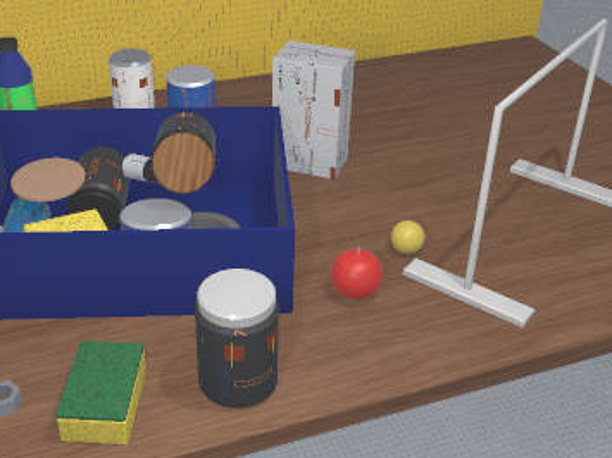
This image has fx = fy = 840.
Estimate depth: the jar @ 183,152. Report lengths in millimeters. Return JSON. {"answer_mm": 968}
Estimate depth: the can @ 131,80. Report lengths in millimeters. Return JSON. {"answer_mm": 1284}
Estimate depth: the point at 414,243. Report lengths in millimeters. Return JSON. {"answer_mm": 1078}
Estimate depth: the box @ 314,105. Report lengths in millimeters. Return JSON. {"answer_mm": 1186}
Estimate depth: the point at 569,453. Report lengths in millimeters. Return JSON. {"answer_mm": 1667}
Estimate depth: the point at 233,333. Report lengths in millimeters. Return JSON. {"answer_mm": 810}
What's the length of the vector from the can @ 131,80 to the point at 230,116, in millimeters? Return JSON. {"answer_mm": 214}
